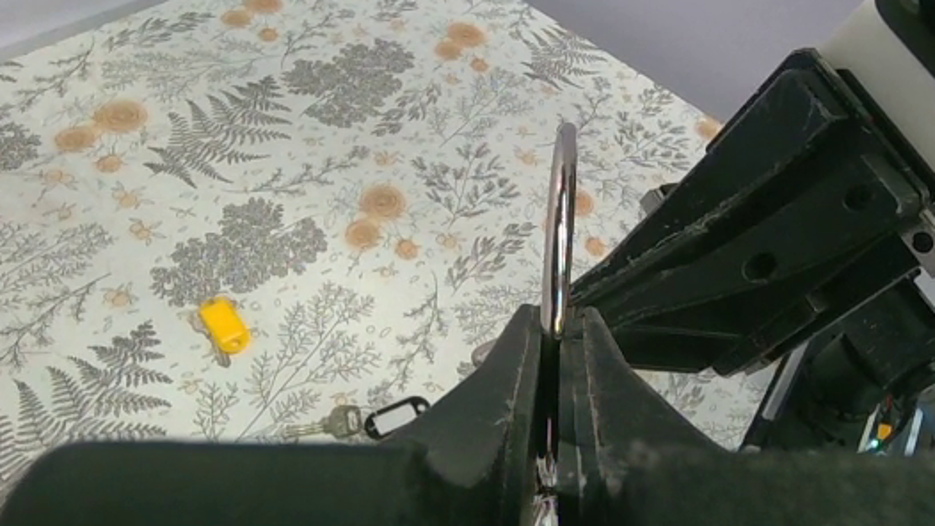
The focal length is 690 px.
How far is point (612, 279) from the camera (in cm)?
20.9
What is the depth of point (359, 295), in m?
0.549
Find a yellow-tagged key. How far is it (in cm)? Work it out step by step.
Location: (228, 331)
Opposite edges: (210, 301), (238, 351)
Size in pixels = √((238 - 210)² + (351 - 301)²) = 57 px
True size ≈ 4.3 cm
Depth = focal length × true size / size in pixels = 690 × 4.3 / 57 = 52.1 cm
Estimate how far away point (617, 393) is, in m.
0.094
